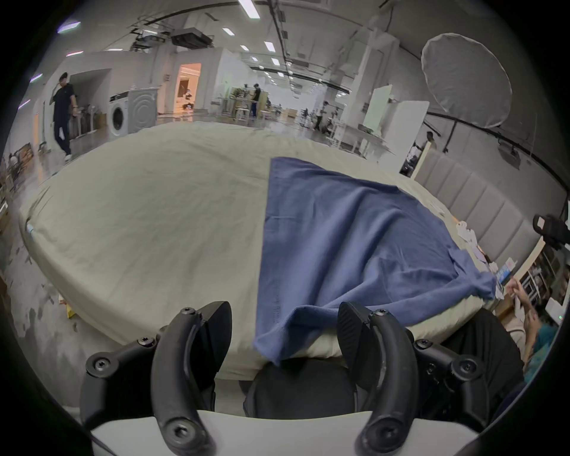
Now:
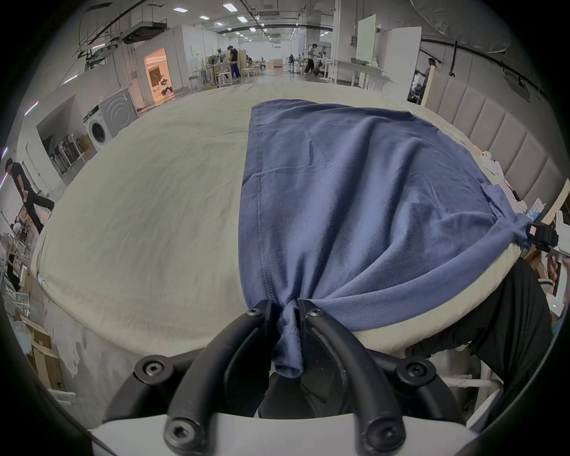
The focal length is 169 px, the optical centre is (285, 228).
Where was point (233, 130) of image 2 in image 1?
[256, 175]
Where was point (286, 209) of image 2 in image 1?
[296, 247]
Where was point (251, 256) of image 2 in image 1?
[270, 272]
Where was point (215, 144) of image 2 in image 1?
[241, 182]
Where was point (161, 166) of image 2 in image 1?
[192, 183]
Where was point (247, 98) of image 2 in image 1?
[265, 146]
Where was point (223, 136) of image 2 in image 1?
[248, 177]
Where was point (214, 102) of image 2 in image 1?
[237, 140]
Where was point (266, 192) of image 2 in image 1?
[282, 232]
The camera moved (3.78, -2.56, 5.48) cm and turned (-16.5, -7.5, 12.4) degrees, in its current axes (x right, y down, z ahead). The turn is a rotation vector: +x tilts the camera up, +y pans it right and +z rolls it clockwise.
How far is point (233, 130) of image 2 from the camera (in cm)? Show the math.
In image 1: (256, 175)
Lens distortion: too large to triangulate
Estimated depth ≈ 26.0 cm
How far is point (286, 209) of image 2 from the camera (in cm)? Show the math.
In image 1: (296, 247)
Lens distortion: small
Corrected for the turn = (296, 247) rotated by (16.5, 7.5, -12.4) degrees = (317, 193)
Parallax in x = 317 − 286 = 31 px
Pixels from centre = 317 − 285 = 32 px
Depth = (focal length × move right − pixels from centre × move ahead) ÷ parallax = (169 × 3.78 − 32 × 5.48) ÷ 31 = (638.82 − 175.36) ÷ 31 = 463.46 ÷ 31 = 15.0 cm
